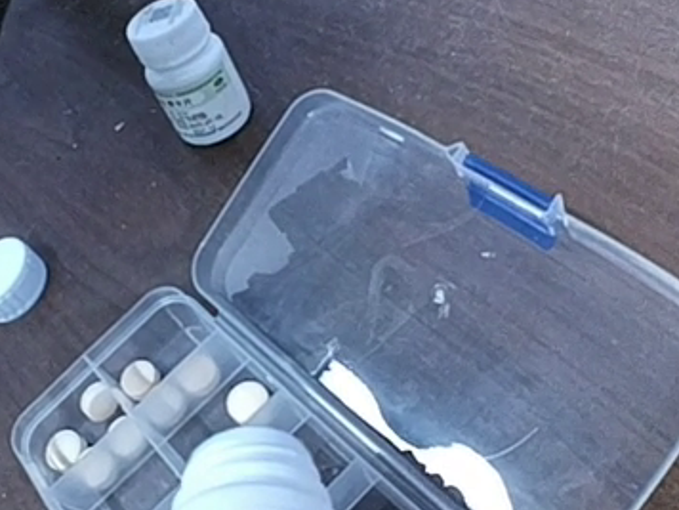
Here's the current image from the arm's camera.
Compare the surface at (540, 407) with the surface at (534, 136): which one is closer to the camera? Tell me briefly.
The surface at (540, 407), by the look of it.
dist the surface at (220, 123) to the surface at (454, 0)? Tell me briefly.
Just about 10.9 centimetres.
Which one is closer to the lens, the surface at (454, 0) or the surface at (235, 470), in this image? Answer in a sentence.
I'd say the surface at (235, 470).
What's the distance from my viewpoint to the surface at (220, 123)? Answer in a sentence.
It's 22.3 centimetres away.
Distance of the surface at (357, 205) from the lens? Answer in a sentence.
It's about 19.8 centimetres away.
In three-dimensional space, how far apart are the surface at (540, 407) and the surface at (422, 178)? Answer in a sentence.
The distance is about 7.9 centimetres.
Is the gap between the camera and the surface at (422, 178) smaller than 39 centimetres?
Yes
